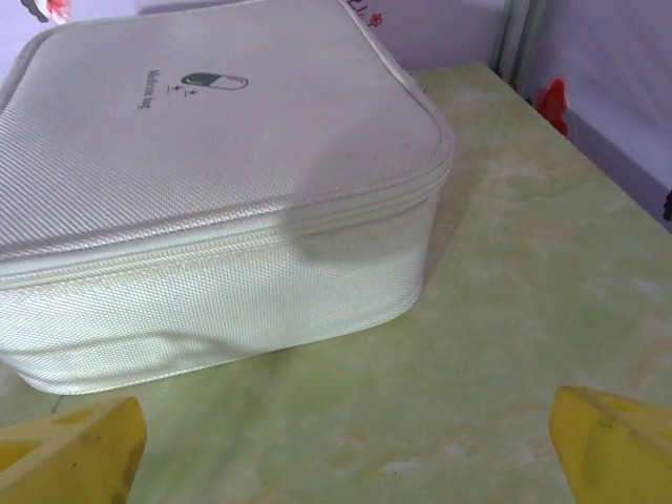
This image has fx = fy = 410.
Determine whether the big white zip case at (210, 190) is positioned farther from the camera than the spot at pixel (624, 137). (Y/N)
N

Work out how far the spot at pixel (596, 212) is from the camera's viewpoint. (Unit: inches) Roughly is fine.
11 inches

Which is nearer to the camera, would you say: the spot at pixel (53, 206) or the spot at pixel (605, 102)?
the spot at pixel (53, 206)

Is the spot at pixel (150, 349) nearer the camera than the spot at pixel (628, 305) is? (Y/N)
Y

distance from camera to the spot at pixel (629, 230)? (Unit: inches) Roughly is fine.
10 inches

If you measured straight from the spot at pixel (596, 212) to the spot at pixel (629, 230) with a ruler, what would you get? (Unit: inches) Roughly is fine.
1 inch

